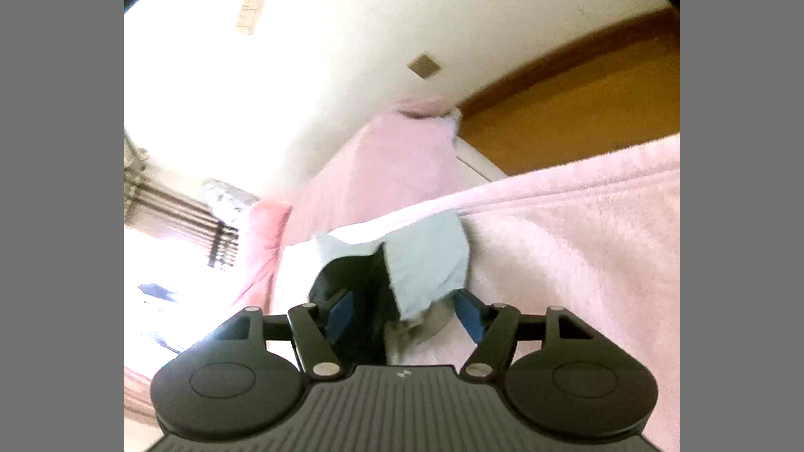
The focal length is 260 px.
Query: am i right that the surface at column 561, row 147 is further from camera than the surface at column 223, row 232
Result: nope
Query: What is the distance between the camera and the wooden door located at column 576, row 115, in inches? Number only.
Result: 23.7
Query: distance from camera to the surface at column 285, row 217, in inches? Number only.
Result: 31.1
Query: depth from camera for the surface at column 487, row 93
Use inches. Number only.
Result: 33.8
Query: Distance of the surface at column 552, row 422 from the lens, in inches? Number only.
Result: 1.4
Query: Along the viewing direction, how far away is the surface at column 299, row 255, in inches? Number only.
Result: 19.8
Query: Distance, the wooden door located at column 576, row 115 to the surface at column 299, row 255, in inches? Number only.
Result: 33.6
